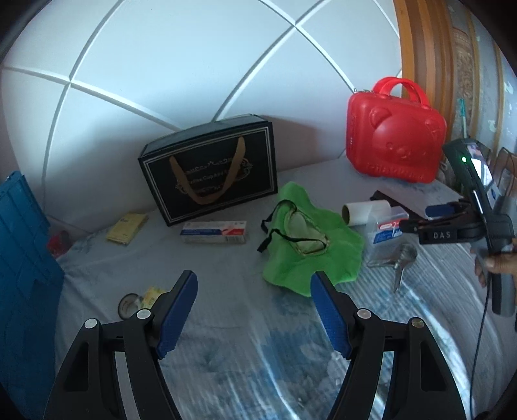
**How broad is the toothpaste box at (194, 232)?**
~1.7 inches

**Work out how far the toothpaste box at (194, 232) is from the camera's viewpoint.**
~15.0 inches

